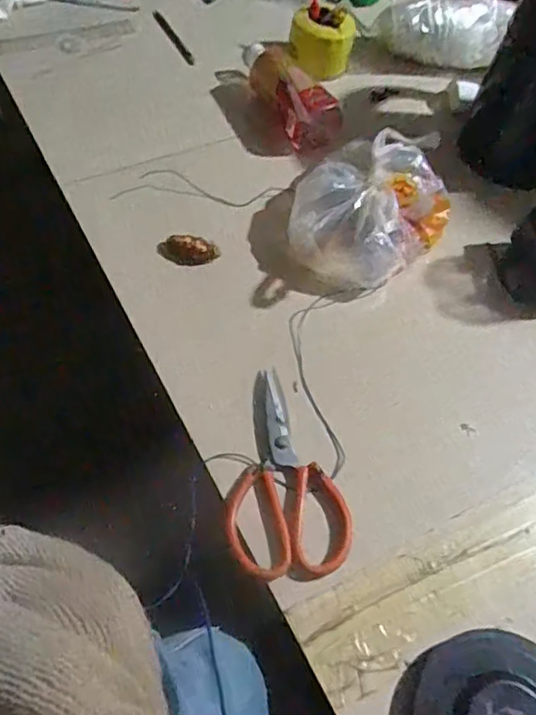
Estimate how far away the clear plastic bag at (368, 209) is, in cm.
69.0
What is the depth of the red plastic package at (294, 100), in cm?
80.1
